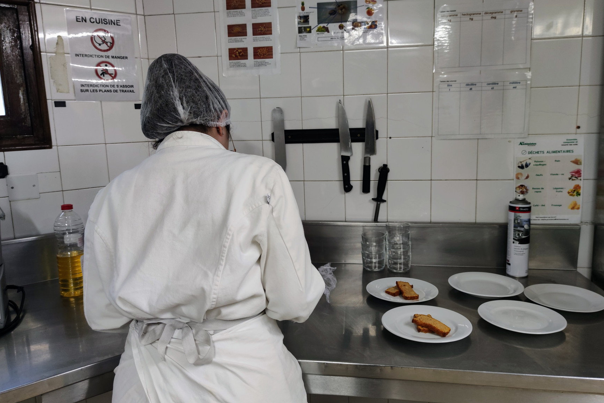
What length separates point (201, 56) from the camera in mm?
1623

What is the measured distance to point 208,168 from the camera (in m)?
0.80

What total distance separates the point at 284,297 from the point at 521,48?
123cm

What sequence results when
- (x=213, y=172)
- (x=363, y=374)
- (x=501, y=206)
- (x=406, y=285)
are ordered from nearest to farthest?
1. (x=213, y=172)
2. (x=363, y=374)
3. (x=406, y=285)
4. (x=501, y=206)

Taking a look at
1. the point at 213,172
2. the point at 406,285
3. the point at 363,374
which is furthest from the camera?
the point at 406,285

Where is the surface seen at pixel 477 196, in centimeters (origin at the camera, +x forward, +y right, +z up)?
(152, 66, 2)

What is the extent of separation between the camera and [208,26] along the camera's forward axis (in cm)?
160

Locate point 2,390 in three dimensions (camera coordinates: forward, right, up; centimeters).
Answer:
(86, -64, -40)

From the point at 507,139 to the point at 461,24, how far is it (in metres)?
0.44

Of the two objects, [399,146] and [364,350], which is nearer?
[364,350]

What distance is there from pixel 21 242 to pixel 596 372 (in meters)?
1.71

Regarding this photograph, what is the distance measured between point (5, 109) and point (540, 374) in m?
1.77

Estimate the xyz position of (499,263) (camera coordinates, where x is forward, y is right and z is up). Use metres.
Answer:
(1.49, 0.73, -0.23)

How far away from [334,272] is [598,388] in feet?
2.80

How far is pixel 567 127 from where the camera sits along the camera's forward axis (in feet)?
4.66

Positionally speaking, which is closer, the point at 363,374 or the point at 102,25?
the point at 363,374

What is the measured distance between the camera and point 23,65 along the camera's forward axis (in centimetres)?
141

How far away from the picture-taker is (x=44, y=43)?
4.69 ft

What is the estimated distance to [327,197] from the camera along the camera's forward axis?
163cm

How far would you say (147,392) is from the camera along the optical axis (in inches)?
33.1

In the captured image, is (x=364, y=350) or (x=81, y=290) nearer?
(x=364, y=350)

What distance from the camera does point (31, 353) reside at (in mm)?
1012

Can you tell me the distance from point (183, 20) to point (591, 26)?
147 centimetres
